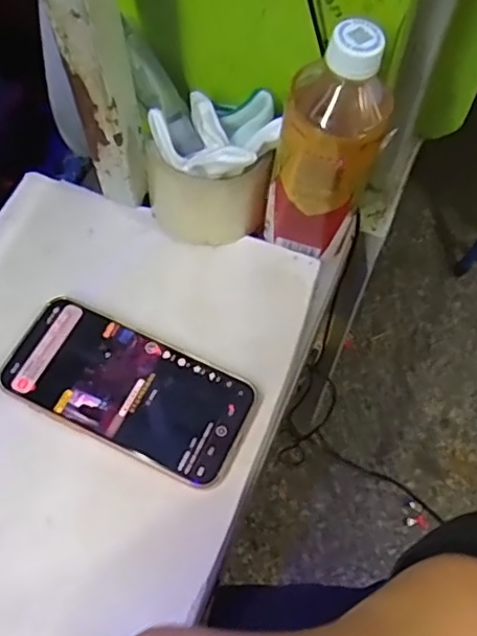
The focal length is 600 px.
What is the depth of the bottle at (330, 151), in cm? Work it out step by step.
Edge pixels: (366, 18), (302, 253)
Real span: about 16.4 cm
Span in pixels = sqrt((366 - 302)^2 + (253 - 18)^2) = 244 px
Distance from the camera = focal length * real span / span in pixels = 600 * 16.4 / 244 = 40.3 cm
